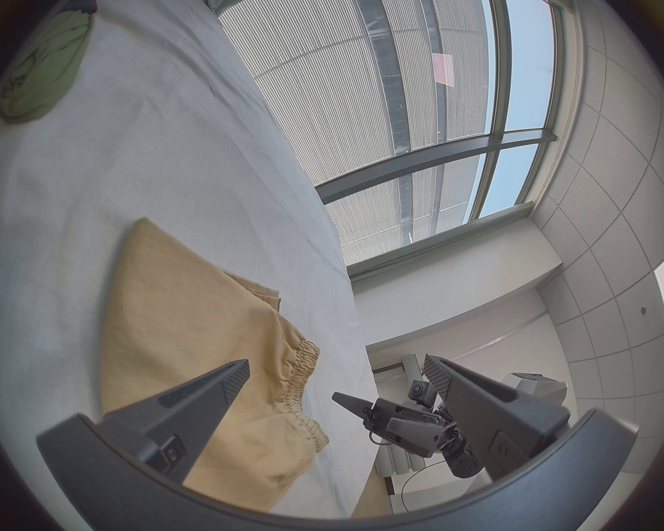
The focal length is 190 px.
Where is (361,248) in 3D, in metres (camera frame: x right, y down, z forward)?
(0.301, -0.177, 1.908)

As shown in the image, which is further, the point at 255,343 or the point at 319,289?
the point at 319,289

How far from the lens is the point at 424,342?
6.891ft

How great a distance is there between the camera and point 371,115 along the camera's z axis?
0.976 metres

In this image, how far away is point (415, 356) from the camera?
6.483 ft

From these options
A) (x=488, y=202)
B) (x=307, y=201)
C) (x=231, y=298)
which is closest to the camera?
(x=231, y=298)

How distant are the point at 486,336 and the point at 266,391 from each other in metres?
2.818

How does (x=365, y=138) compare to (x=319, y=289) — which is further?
(x=365, y=138)

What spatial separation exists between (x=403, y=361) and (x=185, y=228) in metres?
2.418

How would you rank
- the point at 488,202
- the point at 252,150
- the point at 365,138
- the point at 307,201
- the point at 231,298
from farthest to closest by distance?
the point at 488,202 → the point at 365,138 → the point at 307,201 → the point at 252,150 → the point at 231,298

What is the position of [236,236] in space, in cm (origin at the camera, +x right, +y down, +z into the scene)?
(-14.3, -4.3, 25.9)

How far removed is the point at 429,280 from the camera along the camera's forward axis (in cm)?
185.0

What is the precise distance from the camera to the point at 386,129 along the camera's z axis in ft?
3.514

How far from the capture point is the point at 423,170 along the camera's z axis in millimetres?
1282

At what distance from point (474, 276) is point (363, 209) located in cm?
140.0

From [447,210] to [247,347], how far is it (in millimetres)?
2107

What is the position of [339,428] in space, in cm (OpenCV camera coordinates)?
(1.5, 35.9, 33.0)

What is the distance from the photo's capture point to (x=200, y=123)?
221 mm

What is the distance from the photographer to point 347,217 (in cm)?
156.4

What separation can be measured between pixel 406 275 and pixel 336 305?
1.491 metres

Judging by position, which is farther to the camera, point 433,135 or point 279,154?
point 433,135

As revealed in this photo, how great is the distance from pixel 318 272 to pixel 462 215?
2.034 m

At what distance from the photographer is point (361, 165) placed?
4.234 ft
